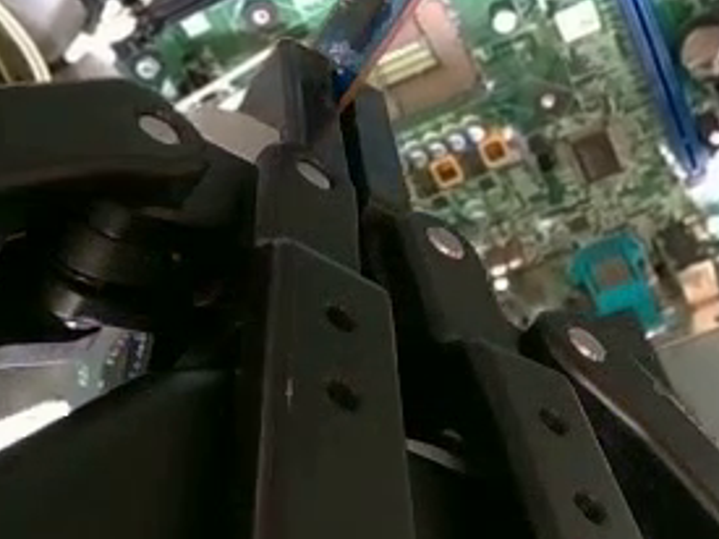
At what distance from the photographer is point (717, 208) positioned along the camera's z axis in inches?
15.78

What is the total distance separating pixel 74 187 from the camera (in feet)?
0.315

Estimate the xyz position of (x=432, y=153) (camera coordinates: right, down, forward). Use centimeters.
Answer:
(2.6, -4.2, 36.8)

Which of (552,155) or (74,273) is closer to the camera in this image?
(74,273)

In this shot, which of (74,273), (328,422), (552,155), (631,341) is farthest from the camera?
(552,155)

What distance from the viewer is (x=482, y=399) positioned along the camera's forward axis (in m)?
0.094

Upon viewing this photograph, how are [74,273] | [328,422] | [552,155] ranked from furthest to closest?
[552,155], [74,273], [328,422]

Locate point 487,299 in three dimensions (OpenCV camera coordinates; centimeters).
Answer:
(1.4, 0.3, 12.1)

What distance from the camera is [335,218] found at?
112 millimetres

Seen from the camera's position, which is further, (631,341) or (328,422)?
(631,341)

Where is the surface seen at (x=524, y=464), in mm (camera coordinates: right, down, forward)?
(13, 15, 87)

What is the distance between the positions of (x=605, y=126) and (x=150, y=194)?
0.297 meters

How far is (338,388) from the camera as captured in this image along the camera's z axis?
3.34 inches

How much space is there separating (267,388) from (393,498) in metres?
0.012

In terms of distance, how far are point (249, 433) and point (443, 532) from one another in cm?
1.9

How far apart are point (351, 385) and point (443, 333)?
2.4 cm

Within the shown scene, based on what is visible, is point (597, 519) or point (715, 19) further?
point (715, 19)

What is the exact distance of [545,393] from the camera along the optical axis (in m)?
0.098

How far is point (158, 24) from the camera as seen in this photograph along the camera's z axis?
0.330 metres

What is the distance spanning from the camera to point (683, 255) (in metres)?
0.393

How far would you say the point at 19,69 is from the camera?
344 mm

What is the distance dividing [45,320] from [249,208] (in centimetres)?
2.4

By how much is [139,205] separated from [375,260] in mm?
31
